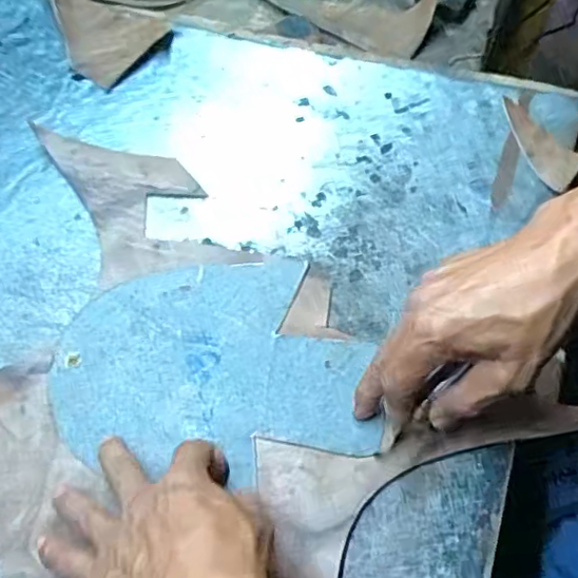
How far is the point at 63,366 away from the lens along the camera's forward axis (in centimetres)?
42.3

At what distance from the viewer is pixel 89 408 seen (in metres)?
0.41

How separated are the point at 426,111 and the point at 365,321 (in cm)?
21.5

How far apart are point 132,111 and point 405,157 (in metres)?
0.25

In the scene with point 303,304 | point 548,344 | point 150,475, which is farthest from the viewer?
point 303,304

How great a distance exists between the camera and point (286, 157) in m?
0.53

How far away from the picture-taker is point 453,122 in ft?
1.75

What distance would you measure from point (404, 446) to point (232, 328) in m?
0.14

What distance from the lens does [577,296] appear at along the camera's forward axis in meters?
0.31

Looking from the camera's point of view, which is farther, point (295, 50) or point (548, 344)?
point (295, 50)

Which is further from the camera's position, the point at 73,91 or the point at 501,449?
the point at 73,91

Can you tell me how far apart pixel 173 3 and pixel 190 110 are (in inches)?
7.14

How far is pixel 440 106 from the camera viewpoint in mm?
544

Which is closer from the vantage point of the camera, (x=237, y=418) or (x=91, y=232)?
(x=237, y=418)

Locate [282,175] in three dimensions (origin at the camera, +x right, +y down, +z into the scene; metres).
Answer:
(-0.006, -0.095, 0.515)

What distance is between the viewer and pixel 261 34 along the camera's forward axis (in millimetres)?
624

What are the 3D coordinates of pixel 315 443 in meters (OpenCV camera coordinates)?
(0.017, 0.099, 0.395)

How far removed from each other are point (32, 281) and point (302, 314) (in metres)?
0.21

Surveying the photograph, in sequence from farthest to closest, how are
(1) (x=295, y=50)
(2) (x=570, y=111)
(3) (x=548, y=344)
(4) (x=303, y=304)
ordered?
(1) (x=295, y=50)
(2) (x=570, y=111)
(4) (x=303, y=304)
(3) (x=548, y=344)

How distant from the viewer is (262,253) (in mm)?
474

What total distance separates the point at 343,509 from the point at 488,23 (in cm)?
54.3

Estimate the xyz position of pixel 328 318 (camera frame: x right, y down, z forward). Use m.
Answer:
(0.028, 0.021, 0.443)

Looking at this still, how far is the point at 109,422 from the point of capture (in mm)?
402
